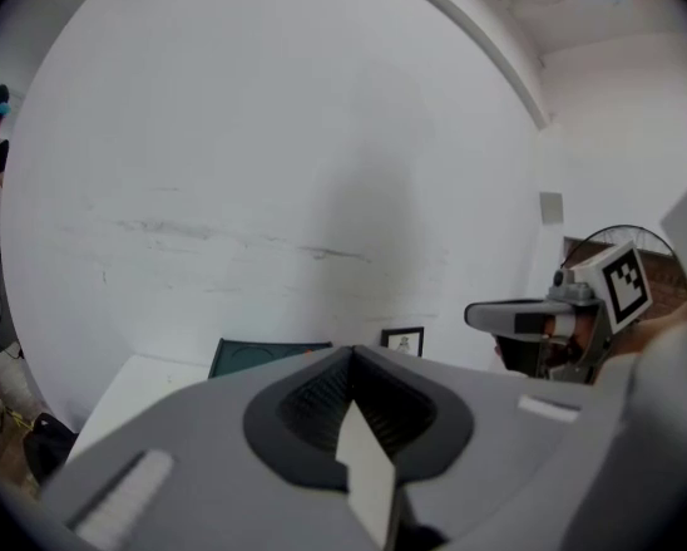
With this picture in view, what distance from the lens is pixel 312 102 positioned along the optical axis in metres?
0.278

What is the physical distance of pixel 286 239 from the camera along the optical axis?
339 mm

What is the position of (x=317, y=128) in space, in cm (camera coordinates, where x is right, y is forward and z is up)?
(-5.0, 29.9, 28.0)

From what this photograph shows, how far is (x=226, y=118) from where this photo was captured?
0.770 ft

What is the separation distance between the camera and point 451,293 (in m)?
0.574

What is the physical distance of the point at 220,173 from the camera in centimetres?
26.2

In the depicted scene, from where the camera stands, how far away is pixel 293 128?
284mm

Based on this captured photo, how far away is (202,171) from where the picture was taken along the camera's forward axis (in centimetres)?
24.9

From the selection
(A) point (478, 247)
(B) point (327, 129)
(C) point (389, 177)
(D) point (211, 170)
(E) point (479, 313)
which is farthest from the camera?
(A) point (478, 247)

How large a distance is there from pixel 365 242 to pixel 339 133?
235 millimetres

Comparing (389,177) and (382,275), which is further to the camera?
(382,275)

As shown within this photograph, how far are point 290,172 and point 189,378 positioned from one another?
18.73 inches

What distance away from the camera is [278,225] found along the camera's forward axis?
0.327 meters

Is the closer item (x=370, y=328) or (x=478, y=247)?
(x=370, y=328)

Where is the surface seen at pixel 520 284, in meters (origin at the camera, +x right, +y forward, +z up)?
(1.043, 0.874, -0.074)

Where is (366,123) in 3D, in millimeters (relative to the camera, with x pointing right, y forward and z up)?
(50, 330, 324)

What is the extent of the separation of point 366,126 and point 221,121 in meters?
0.288

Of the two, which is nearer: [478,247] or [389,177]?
[389,177]

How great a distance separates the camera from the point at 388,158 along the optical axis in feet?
1.218

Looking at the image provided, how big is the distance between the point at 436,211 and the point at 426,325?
0.345m

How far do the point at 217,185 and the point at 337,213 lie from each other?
229 millimetres

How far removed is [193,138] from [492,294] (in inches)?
42.64

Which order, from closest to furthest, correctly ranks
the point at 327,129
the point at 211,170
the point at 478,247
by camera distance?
the point at 211,170 < the point at 327,129 < the point at 478,247
